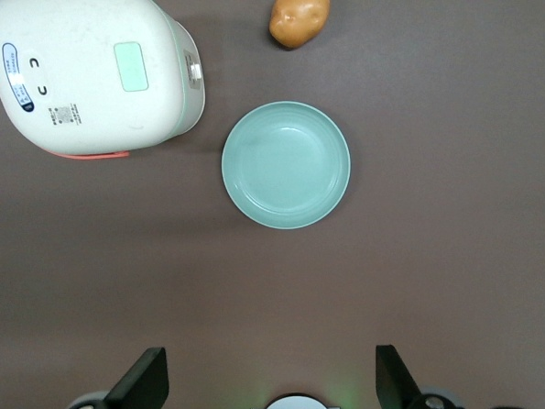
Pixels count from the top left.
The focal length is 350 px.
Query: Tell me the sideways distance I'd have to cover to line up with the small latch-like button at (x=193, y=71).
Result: Just about 11.9 cm to the left.
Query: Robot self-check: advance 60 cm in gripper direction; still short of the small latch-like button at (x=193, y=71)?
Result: Nope
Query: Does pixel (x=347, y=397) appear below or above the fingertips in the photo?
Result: In the photo, pixel (x=347, y=397) is below the fingertips.
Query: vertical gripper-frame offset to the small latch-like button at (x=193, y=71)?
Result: The small latch-like button at (x=193, y=71) is 19.9 cm up.
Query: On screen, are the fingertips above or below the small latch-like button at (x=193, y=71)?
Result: The fingertips appear below the small latch-like button at (x=193, y=71) in the photo.
